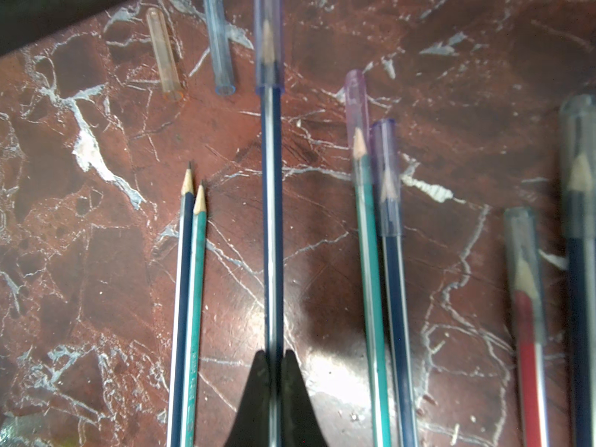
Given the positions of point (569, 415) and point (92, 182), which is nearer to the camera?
point (569, 415)

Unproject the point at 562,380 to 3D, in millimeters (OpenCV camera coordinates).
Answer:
(102, 57, 110)

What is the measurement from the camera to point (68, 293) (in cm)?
15.7

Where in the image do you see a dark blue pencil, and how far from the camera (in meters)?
(272, 232), 0.087 meters

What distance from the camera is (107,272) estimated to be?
150 mm

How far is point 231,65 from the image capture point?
13.0 centimetres

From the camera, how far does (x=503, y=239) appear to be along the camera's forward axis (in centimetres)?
11.2

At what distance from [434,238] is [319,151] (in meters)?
0.06

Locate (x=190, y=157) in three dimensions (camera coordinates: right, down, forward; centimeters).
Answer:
(-6.1, -3.5, 13.6)

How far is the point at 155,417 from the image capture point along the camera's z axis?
14.7 centimetres

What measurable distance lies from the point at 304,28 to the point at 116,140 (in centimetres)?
12.5

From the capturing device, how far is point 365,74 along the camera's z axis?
0.390 ft

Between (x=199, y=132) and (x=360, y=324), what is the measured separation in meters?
0.12

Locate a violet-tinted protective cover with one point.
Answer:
(269,46)

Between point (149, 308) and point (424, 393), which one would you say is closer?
point (424, 393)

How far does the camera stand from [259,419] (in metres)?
0.07

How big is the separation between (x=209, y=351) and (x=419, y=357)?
4.17 inches

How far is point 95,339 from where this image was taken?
15.4cm

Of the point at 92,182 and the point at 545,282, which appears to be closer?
the point at 545,282
